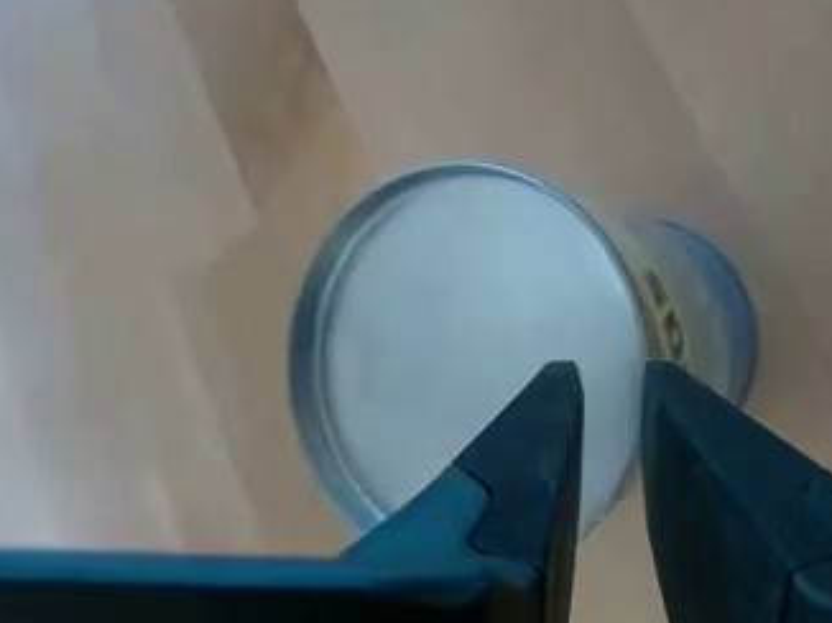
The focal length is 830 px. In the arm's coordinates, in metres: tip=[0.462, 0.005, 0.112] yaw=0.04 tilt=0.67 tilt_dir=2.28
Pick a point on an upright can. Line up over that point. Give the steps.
Upright can: at (460, 338)
Spot straight below the gripper: (768, 391)
Gap right in the image ≈ -0.031 m
Gap up in the image ≈ 0.009 m
Image right, in the arm's axes = (cos(yaw), sin(yaw)) = (cos(0.04), sin(0.04)) = (0.999, 0.040)
Image up, in the arm's axes = (-sin(yaw), cos(yaw)) = (-0.040, 0.999)
Move = gap right * image right + gap up * image up = -0.031 * (0.999, 0.040) + 0.009 * (-0.040, 0.999) = (-0.031, 0.008) m
New position = tip + move = (0.462, 0.005) + (-0.031, 0.008) = (0.431, 0.013) m
Length of the move = sqrt((-0.031)^2 + 0.008^2) = 0.032 m
Lined up already (within 0.02 m)? 0.032 >= 0.02, so no
